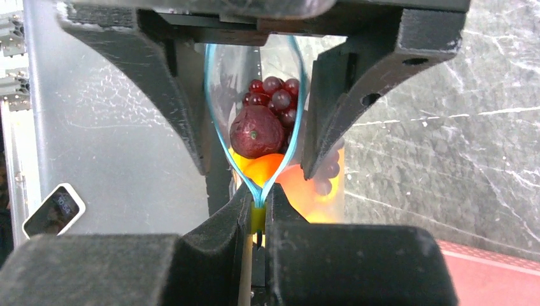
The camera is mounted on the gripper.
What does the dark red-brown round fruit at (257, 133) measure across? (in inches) 2.0 in
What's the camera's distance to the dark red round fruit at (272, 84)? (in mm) 291 mm
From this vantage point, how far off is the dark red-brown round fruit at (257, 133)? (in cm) 26.4 cm
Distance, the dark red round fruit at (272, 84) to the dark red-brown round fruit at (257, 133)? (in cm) 6.2 cm
